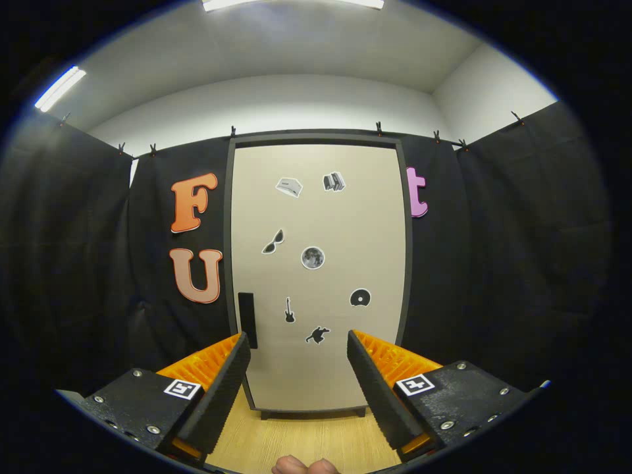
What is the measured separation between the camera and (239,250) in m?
0.418

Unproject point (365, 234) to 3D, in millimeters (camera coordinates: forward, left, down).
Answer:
(432, -102, -6)

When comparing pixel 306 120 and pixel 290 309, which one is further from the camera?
pixel 306 120

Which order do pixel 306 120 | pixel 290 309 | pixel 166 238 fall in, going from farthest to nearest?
pixel 306 120, pixel 166 238, pixel 290 309

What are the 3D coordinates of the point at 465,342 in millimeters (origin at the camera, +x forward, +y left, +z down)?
(880, -889, 676)

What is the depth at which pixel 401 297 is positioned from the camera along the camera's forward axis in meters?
0.424

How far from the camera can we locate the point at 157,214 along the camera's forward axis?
2.898 ft

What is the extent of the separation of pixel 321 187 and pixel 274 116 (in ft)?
3.192

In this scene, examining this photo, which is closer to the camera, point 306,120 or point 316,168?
point 316,168

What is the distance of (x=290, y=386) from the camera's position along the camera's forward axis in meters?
0.402

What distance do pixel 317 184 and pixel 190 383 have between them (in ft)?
1.400

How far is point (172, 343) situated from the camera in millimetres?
794

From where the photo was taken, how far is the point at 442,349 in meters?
0.898

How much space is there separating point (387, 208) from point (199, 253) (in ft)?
2.702

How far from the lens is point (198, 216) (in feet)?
2.964

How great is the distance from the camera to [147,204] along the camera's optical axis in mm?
871

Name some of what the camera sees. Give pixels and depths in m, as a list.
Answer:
- tall shoe cabinet [320, 218]: 0.430 m
- dark vertical handle [247, 320]: 0.405 m

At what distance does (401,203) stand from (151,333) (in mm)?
1234
